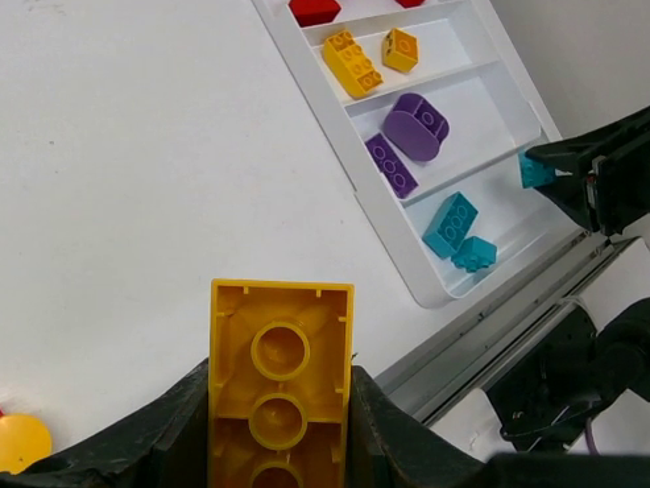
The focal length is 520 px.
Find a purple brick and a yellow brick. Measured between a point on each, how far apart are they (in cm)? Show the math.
Purple brick: pixel (384, 154), depth ~ 48.6 cm
Yellow brick: pixel (401, 56), depth ~ 53.1 cm
Offset across the image ~ 12.0 cm
Depth offset = 53.1 - 48.6 = 4.5 cm
Distance = sqrt(offset across the image**2 + depth offset**2) = sqrt(12.0**2 + 4.5**2) = 12.8 cm
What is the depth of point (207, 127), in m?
0.434
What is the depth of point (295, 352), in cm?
12.1
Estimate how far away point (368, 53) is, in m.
0.540
